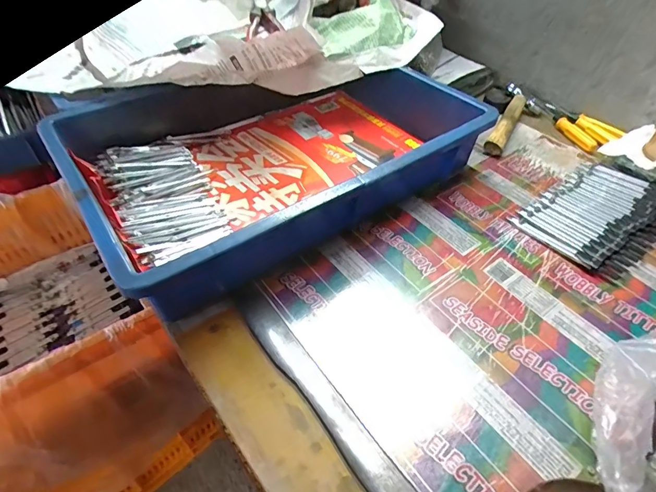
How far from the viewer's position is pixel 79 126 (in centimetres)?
47.3

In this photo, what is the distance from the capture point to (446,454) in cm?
28.0

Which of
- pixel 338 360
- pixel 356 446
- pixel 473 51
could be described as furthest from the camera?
pixel 473 51

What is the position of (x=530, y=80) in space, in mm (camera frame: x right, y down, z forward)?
(315, -258, 629)

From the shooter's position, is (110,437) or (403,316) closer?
(403,316)

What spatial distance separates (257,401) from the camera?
0.997 ft

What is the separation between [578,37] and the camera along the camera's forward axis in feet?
1.79

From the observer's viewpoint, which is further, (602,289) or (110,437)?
(110,437)

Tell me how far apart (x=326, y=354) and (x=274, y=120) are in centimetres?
36.4

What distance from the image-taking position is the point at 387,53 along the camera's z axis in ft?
1.71

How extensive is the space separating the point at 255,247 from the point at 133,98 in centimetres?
26.4

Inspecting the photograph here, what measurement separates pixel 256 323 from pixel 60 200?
0.52 m

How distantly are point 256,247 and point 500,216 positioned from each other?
28.0cm

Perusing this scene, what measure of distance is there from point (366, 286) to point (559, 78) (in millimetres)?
469

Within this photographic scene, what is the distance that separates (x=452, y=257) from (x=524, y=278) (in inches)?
2.75

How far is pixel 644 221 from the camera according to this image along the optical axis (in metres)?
0.43

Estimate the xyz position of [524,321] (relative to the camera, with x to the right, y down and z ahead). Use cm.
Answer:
(17.5, 6.7, 35.7)

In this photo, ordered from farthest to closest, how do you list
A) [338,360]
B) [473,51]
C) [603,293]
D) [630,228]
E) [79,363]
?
[473,51] → [79,363] → [630,228] → [603,293] → [338,360]

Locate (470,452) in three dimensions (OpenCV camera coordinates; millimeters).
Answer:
(99, 144, 282)

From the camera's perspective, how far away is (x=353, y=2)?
1.975 feet

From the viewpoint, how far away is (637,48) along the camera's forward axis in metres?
0.50

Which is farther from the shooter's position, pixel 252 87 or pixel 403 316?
pixel 252 87

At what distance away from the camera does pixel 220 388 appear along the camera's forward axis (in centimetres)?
30.9
